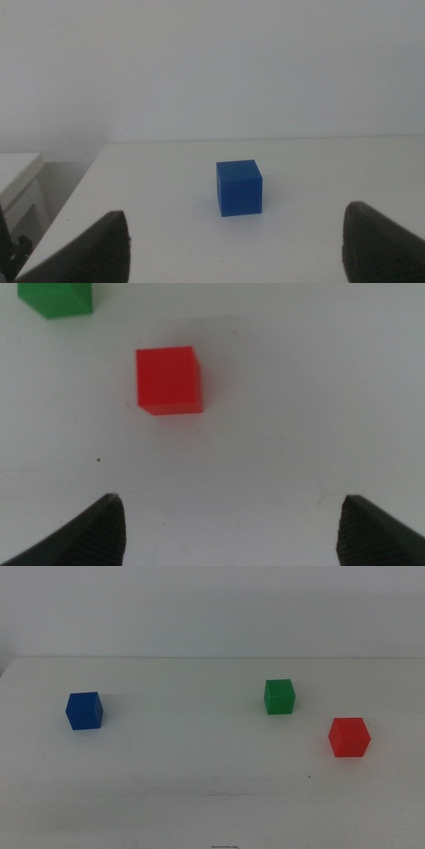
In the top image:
Please check if the blue cube at pixel (239,187)'s width goes beyond 30mm. Answer yes or no.
=> Yes.
Estimate the distance from the camera to the blue cube at pixel (239,187).
=> Around 440mm.
